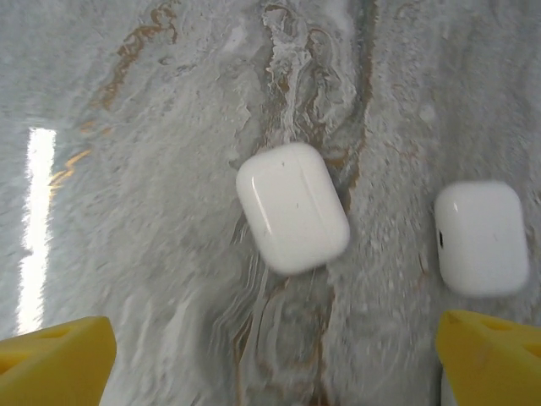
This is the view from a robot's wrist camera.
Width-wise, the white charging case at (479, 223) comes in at 42 millimeters.
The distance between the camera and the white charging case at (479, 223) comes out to 165 millimeters.
